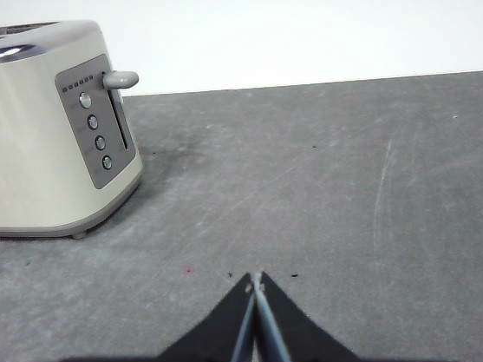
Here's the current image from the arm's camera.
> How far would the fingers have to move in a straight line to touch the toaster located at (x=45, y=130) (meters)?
0.284 meters.
